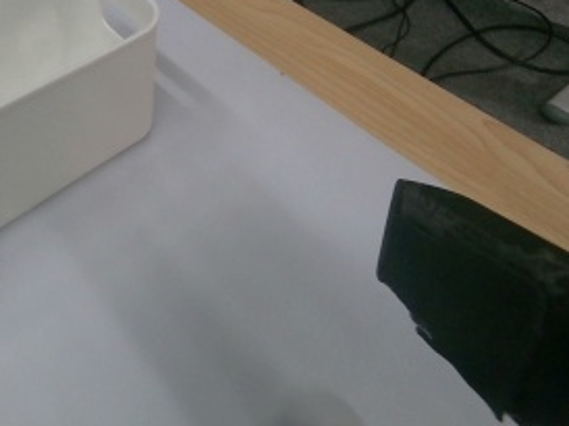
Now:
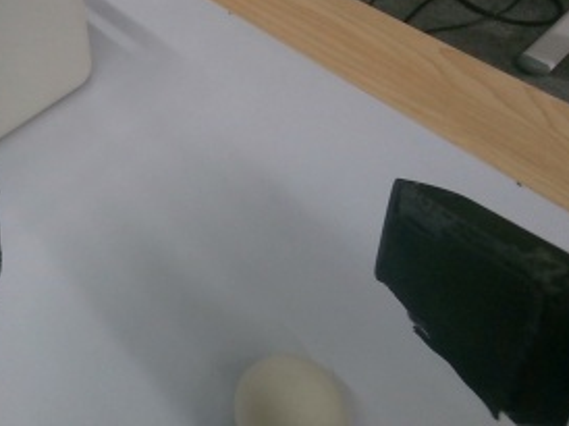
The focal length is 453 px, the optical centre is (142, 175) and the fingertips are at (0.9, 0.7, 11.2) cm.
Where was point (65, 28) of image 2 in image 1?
[138, 92]
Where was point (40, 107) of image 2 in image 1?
[103, 158]
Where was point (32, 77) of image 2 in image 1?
[101, 134]
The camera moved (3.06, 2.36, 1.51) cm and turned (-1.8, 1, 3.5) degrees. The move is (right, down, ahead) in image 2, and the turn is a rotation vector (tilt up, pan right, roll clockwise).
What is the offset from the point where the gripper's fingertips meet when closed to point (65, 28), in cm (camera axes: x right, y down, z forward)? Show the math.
Same point in image 1: (138, 92)
Lens distortion: small
Without the rotation = (138, 92) rotated by (1.8, -1, -3.5) degrees = (125, 78)
Disparity in x = 125 - 65 = 60 px
Pixels from centre = 125 - 142 = -17 px
Depth = (focal length · move right - pixels from centre · move ahead) / disparity = (453 · 3.06 - (-17) · 1.51) / 60 = (1386.18 - (-25.67)) / 60 = 1411.85 / 60 = 23.5 cm
Right of the camera = (x - centre x) · depth / focal length = (65 - 142) · 23.5 / 453 = -4.0 cm
Down from the camera = (y - centre y) · depth / focal length = (28 - 175) · 23.5 / 453 = -7.6 cm
From the fingertips = (right, down, depth) - fingertips = (-4.0, -7.6, 23.5) - (0.9, 0.7, 11.2) = (-4.9, -8.3, 12.3) cm
Would closing now pinch that exact spot? no
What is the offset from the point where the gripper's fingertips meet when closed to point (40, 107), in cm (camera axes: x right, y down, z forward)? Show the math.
Same point in image 1: (103, 158)
Lens distortion: small
Without the rotation = (103, 158) rotated by (1.8, -1, -3.5) degrees = (94, 146)
Disparity in x = 94 - 40 = 54 px
Pixels from centre = 94 - 142 = -48 px
Depth = (focal length · move right - pixels from centre · move ahead) / disparity = (453 · 3.06 - (-48) · 1.51) / 54 = (1386.18 - (-72.48)) / 54 = 1458.66 / 54 = 27.0 cm
Right of the camera = (x - centre x) · depth / focal length = (40 - 142) · 27.0 / 453 = -6.1 cm
Down from the camera = (y - centre y) · depth / focal length = (107 - 175) · 27.0 / 453 = -4.1 cm
From the fingertips = (right, down, depth) - fingertips = (-6.1, -4.1, 27.0) - (0.9, 0.7, 11.2) = (-7.0, -4.8, 15.8) cm
Would closing now pinch that exact spot? no
